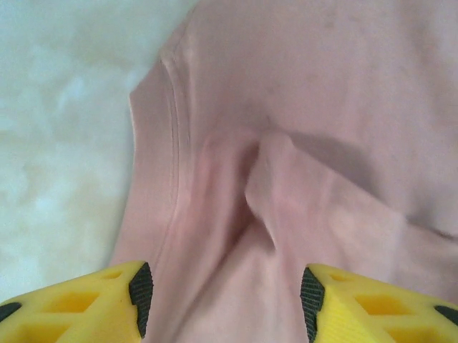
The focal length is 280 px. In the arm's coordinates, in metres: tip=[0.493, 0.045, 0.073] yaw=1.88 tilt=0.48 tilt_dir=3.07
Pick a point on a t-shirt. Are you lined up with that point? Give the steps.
T-shirt: pixel (322, 107)
Going straight down, the gripper lands at: (205, 237)
Gap right in the image ≈ 0.064 m
Gap up in the image ≈ 0.071 m
Image right, in the arm's axes = (cos(yaw), sin(yaw)) = (cos(1.88), sin(1.88)) = (-0.304, 0.953)
Image up, in the arm's axes = (-sin(yaw), cos(yaw)) = (-0.953, -0.304)
Move = gap right × image right + gap up × image up = 0.064 × (-0.304, 0.953) + 0.071 × (-0.953, -0.304) = (-0.087, 0.039) m
New position = tip + move = (0.493, 0.045) + (-0.087, 0.039) = (0.406, 0.084) m
Distance to move = √((-0.087)² + 0.039²) = 0.095 m
Lined up (within 0.02 m)? 0.095 ≥ 0.02, so no
